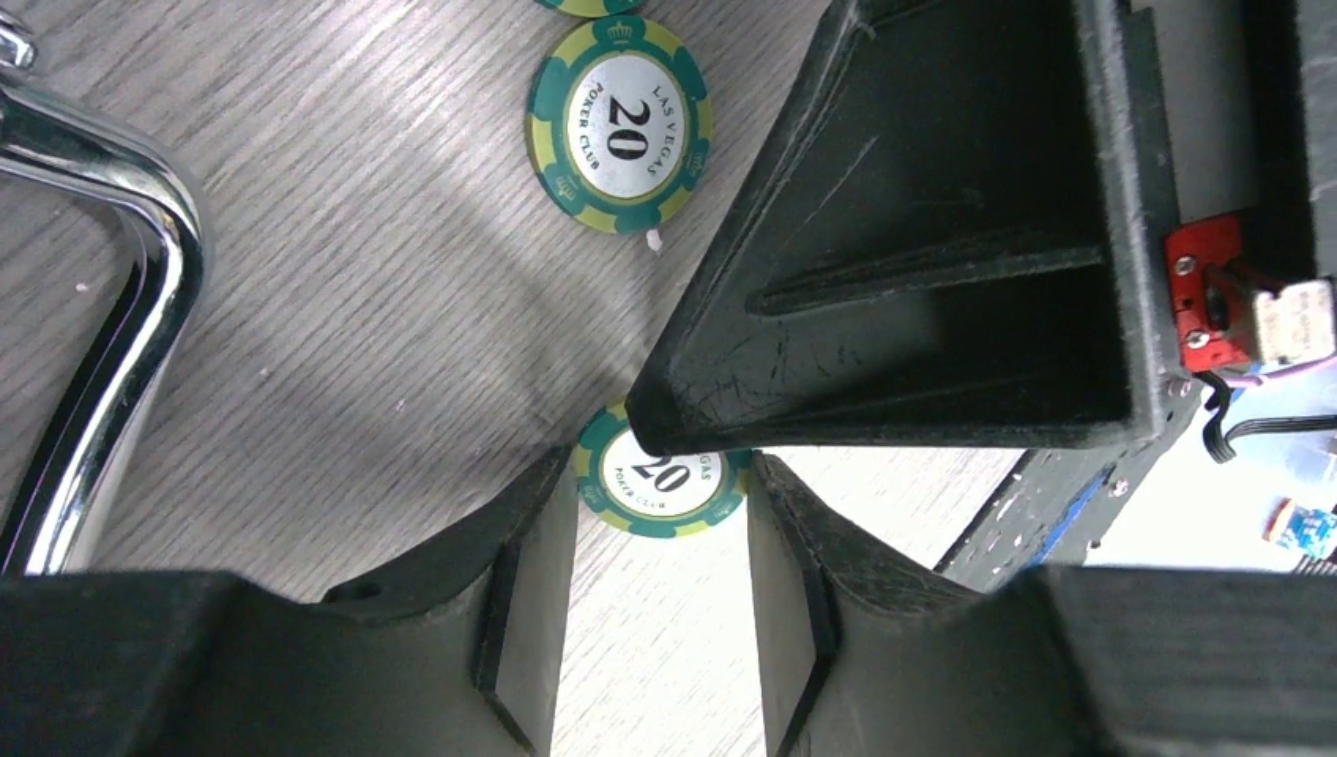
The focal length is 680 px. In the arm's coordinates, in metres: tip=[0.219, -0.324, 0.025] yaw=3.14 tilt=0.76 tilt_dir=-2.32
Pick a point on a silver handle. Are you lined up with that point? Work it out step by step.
Silver handle: pixel (67, 150)
Spot straight below the gripper: (652, 463)
Gap right in the image ≈ -0.084 m
Gap up in the image ≈ 0.066 m
Image right, in the arm's axes = (cos(yaw), sin(yaw)) = (cos(3.14), sin(3.14)) = (-1.000, 0.002)
Image up, in the arm's axes = (-sin(yaw), cos(yaw)) = (-0.002, -1.000)
Move = gap right · image right + gap up · image up = -0.084 · (-1.000, 0.002) + 0.066 · (-0.002, -1.000) = (0.084, -0.066) m
Goal = tip + move = (0.219, -0.324) + (0.084, -0.066) = (0.303, -0.390) m
Distance to move = √(0.084² + (-0.066)²) = 0.107 m
Lined up (within 0.02 m)? 0.107 ≥ 0.02, so no
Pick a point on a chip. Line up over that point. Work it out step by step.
Chip: pixel (620, 130)
Spot straight below the gripper: (652, 463)
Gap right in the image ≈ -0.002 m
Gap up in the image ≈ 0.069 m
Image right, in the arm's axes = (cos(yaw), sin(yaw)) = (cos(3.14), sin(3.14)) = (-1.000, 0.002)
Image up, in the arm's axes = (-sin(yaw), cos(yaw)) = (-0.002, -1.000)
Move = gap right · image right + gap up · image up = -0.002 · (-1.000, 0.002) + 0.069 · (-0.002, -1.000) = (0.002, -0.069) m
Goal = tip + move = (0.219, -0.324) + (0.002, -0.069) = (0.221, -0.393) m
Distance to move = √(0.002² + (-0.069)²) = 0.069 m
Lined up before moving (within 0.02 m)? 0.069 ≥ 0.02, so no
